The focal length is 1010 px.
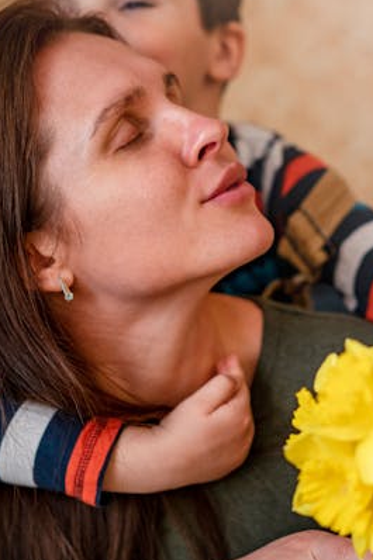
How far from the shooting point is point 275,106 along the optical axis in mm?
1092

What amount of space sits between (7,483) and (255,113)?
19.4 inches

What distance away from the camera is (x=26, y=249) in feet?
2.54

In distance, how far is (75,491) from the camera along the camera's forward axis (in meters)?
0.76

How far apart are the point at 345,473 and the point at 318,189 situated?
462 millimetres

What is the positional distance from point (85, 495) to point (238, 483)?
0.14 metres

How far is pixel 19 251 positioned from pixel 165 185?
0.12 m

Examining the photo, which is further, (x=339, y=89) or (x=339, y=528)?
(x=339, y=89)

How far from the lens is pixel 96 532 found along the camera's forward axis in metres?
0.83

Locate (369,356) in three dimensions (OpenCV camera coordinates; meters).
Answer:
(0.10, 0.04, 0.52)

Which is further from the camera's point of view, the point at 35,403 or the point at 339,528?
the point at 35,403

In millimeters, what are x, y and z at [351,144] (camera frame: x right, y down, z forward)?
(186, -153, 1126)

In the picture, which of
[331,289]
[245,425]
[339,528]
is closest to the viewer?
[339,528]

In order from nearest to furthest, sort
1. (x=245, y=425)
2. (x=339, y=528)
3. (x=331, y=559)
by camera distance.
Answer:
(x=339, y=528) < (x=331, y=559) < (x=245, y=425)

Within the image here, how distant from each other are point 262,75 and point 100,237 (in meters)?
0.41

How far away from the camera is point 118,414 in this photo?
820 millimetres

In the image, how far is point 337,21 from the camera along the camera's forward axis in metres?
1.05

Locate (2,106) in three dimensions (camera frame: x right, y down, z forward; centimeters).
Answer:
(-14, -13, 75)

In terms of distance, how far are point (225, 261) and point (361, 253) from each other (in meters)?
0.25

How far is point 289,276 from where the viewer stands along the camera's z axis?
3.37ft

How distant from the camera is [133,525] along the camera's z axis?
2.68ft

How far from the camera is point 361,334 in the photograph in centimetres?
92

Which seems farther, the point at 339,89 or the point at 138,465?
the point at 339,89
